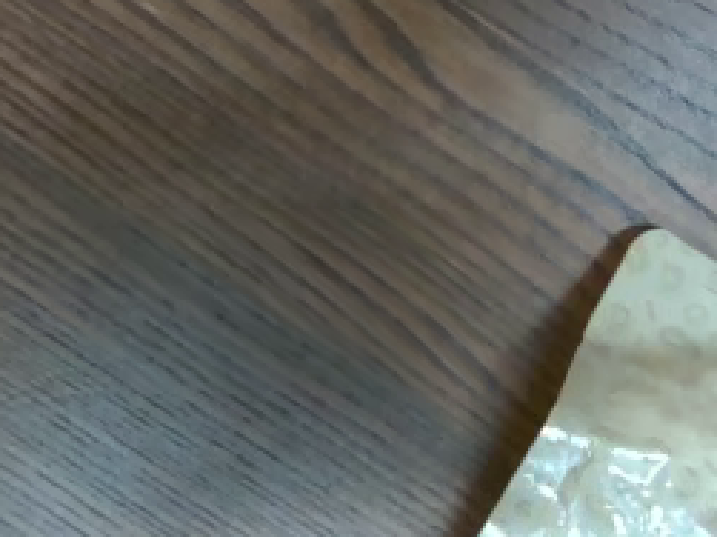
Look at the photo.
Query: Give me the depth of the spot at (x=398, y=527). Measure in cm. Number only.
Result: 21.4
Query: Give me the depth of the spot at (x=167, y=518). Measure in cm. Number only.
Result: 21.8
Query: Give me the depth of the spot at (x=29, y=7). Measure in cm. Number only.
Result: 19.3
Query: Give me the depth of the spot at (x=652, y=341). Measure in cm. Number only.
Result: 20.0
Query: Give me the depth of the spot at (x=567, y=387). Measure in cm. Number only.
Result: 20.1
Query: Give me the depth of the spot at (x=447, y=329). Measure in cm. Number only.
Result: 20.3
